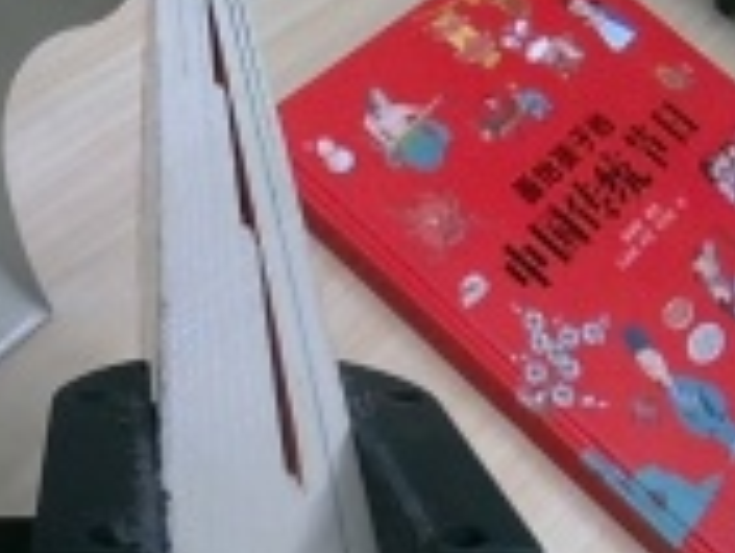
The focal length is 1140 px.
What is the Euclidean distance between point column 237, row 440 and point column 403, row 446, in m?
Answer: approx 0.014 meters
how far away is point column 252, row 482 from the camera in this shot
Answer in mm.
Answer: Roughly 91 millimeters from the viewpoint.
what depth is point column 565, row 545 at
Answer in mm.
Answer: It's 334 millimeters away.
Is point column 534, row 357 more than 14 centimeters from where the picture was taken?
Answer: Yes.
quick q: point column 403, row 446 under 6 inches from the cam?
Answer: Yes.
